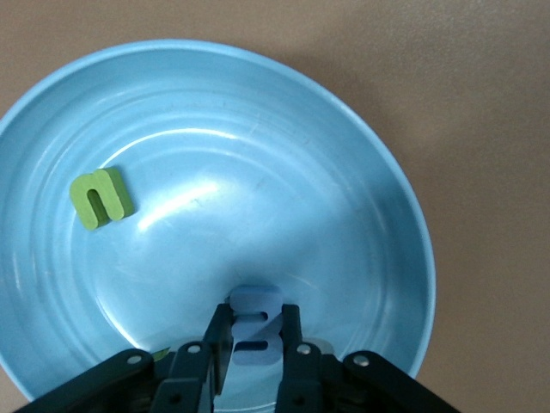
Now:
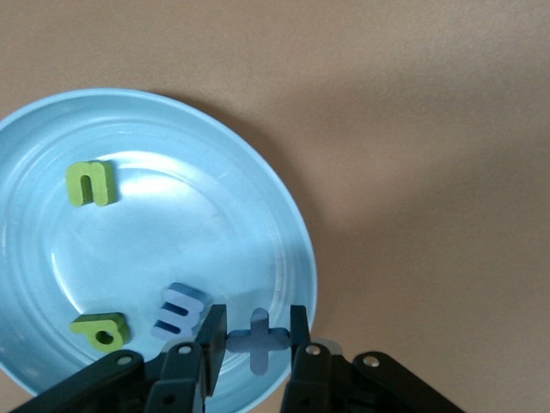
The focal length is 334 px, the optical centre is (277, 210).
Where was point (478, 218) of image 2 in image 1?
[538, 125]
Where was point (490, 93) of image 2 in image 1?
out of view
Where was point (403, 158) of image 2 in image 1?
[412, 72]
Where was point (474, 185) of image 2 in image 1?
[521, 81]
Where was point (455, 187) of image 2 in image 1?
[493, 91]
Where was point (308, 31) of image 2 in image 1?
out of view
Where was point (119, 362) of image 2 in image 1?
on the gripper
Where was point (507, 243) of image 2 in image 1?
out of view
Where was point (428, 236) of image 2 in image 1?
[473, 166]
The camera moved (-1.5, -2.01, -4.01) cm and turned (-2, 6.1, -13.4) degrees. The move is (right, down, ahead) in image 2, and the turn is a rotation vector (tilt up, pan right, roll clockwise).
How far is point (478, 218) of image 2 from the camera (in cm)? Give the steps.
Match in image 1: (538, 125)
Lens distortion: small
Corrected for the turn = (538, 125) rotated by (2, -6.1, 13.4) degrees = (499, 174)
Disparity in y = 174 − 218 = -44 px
Pixels from centre = 174 − 210 = -36 px
Depth = (focal length × move down − pixels from centre × move ahead) ÷ disparity = (334 × (-2.01) − (-36) × (-4.01)) ÷ (-44) = (-671.34 − 144.36) ÷ (-44) = -815.7 ÷ (-44) = 18.5 cm
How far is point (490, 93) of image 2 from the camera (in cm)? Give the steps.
Match in image 1: out of view, so can't triangulate
Estimated depth ≈ 16.7 cm
